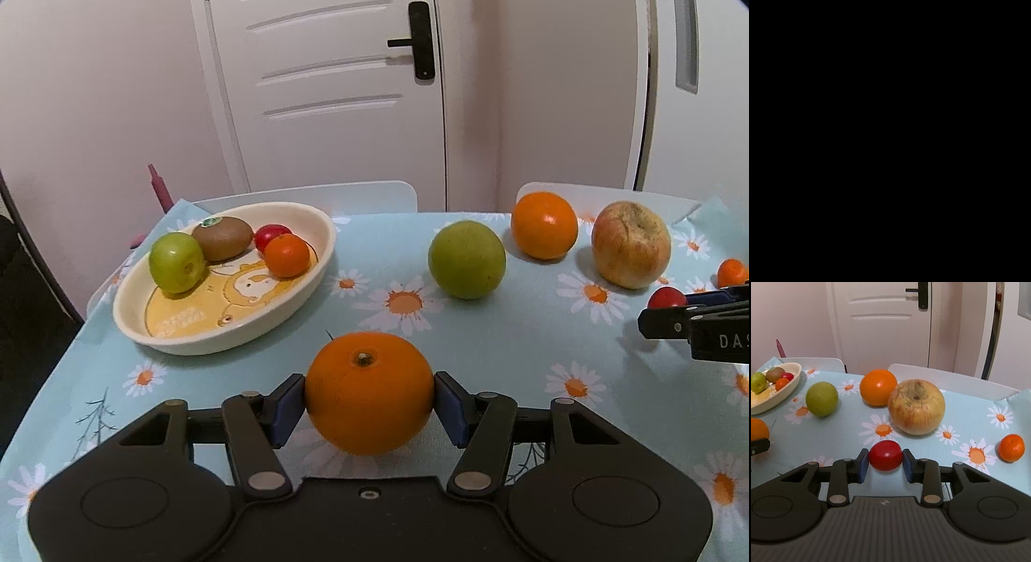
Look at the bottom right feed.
- distance camera the red cherry tomato at (885, 455)
- about 13.0cm
- Please tell me whether the large yellow-red apple at (916, 407) or the green apple at (822, 399) is farther from the camera.
- the green apple
- What's the range from the camera to the light blue daisy-print cloth at (979, 420)?
- about 23.1cm
- Give me the range from the camera to the mandarin at (1011, 447).
- about 16.0cm
